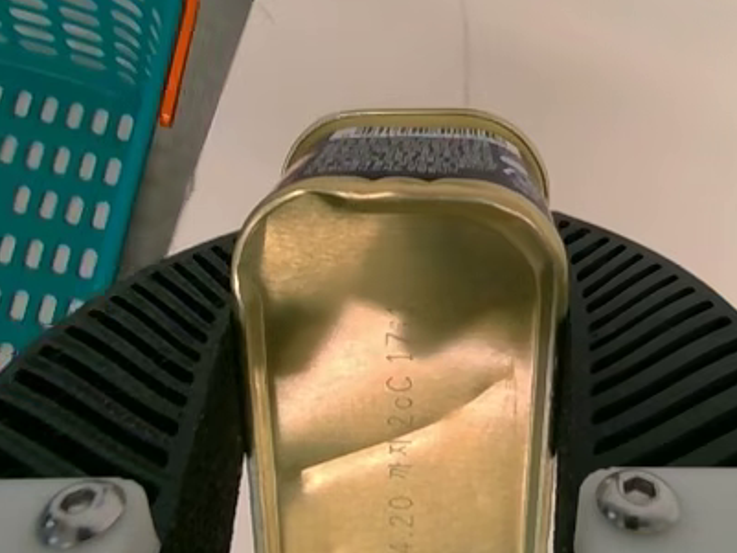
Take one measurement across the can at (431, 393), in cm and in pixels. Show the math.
Physical size ≈ 4.5 cm
Opposite edges: (249, 393), (550, 393)
Apparent size = 550 - 249 = 301 px
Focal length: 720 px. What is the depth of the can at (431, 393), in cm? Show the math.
Depth = focal length × physical size / apparent size = 720 × 4.5 / 301 = 10.8 cm
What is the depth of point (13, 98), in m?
0.53
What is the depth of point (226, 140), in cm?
34.9
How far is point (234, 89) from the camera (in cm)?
35.5
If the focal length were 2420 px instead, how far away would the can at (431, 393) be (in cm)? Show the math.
Depth = focal length × physical size / apparent size = 2420 × 4.5 / 301 = 36.2 cm
